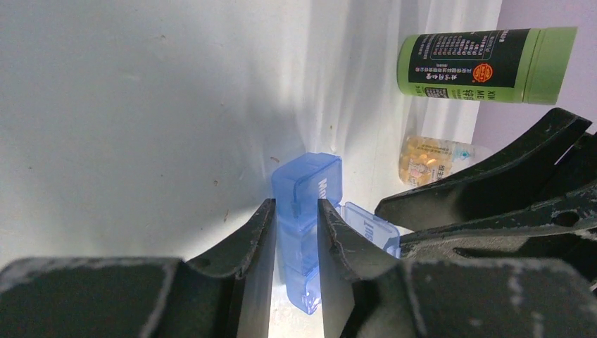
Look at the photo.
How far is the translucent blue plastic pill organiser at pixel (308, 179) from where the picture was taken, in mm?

Approximately 142 mm.

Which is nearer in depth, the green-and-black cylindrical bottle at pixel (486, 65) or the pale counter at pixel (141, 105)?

The pale counter, by the look of it.

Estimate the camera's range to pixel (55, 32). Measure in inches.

It's about 3.0 in away.

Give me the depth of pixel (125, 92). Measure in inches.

Around 3.6 in.

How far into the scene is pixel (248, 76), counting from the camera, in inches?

Roughly 5.1 in.

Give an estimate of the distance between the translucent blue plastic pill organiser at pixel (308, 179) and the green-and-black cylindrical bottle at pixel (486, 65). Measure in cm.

15.8 cm

